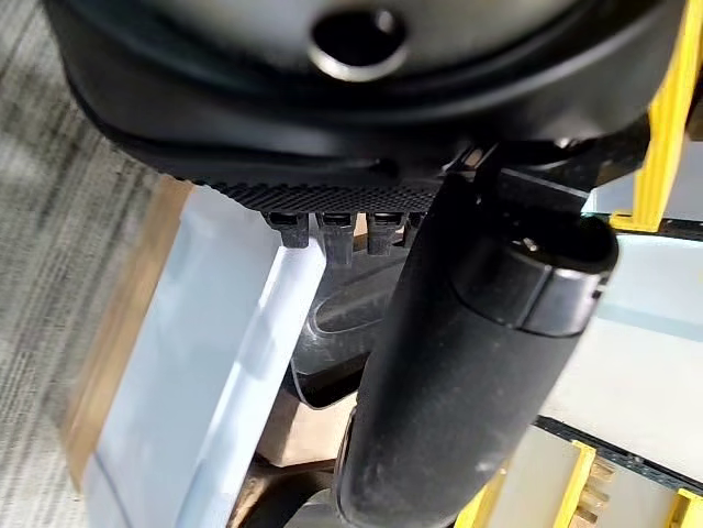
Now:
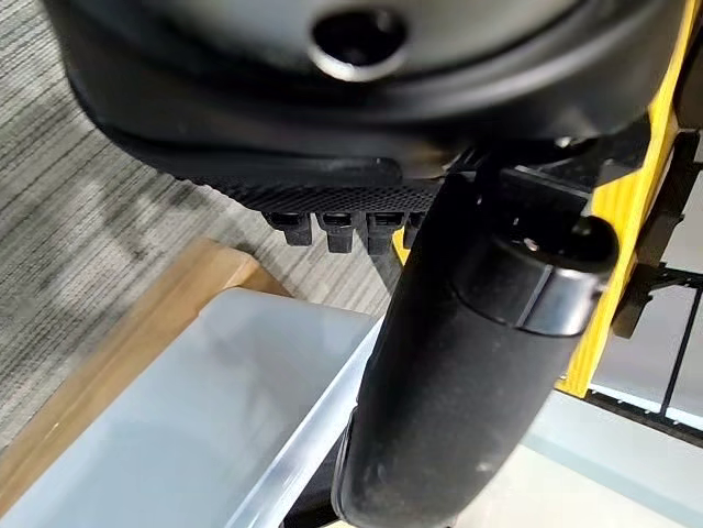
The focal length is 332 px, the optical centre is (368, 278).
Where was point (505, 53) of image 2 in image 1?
on the gripper
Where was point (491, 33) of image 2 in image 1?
on the gripper
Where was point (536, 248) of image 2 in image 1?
on the gripper
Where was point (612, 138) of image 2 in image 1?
on the gripper
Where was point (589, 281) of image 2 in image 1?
on the gripper
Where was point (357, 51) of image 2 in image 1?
on the gripper
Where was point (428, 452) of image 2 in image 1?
on the gripper
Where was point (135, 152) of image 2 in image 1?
on the gripper
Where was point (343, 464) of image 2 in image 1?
on the gripper
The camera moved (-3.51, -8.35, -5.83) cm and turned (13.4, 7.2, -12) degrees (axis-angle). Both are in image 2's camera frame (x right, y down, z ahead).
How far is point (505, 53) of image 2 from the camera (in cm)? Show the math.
Same point in image 1: it moves with the camera, so can't triangulate
Depth by eye ~ 4.2 cm
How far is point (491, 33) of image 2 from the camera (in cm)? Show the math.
Same point in image 1: it moves with the camera, so can't triangulate
Depth by eye ~ 4.0 cm
